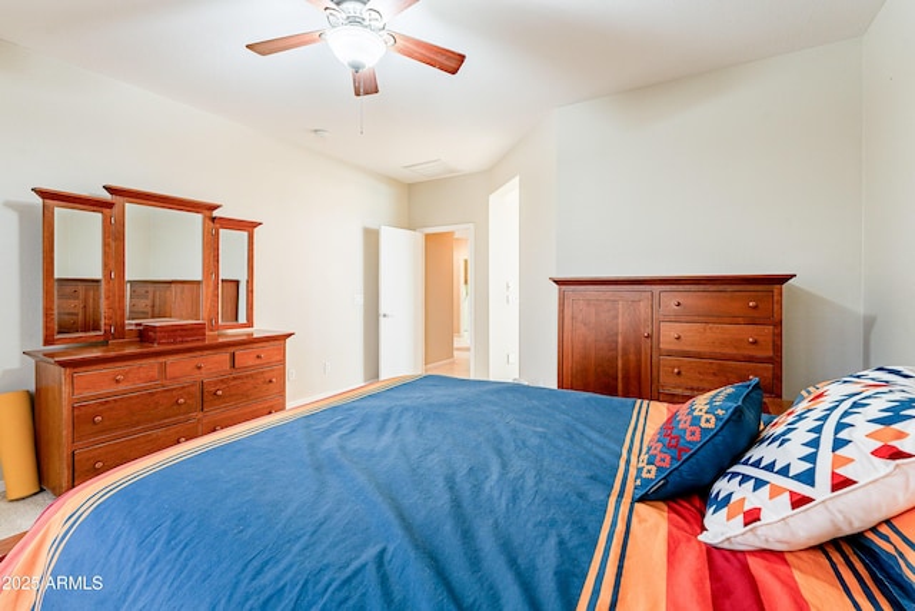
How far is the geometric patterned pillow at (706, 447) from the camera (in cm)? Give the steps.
Endpoints: (633, 500), (757, 377)
Actual size ≈ 38.7 cm
Apparent size = sqrt((757 - 633)^2 + (500 - 377)^2) = 175 px
Focal length ≈ 420 px
Distance = focal length * actual size / apparent size = 420 * 38.7 / 175 = 92.9 cm
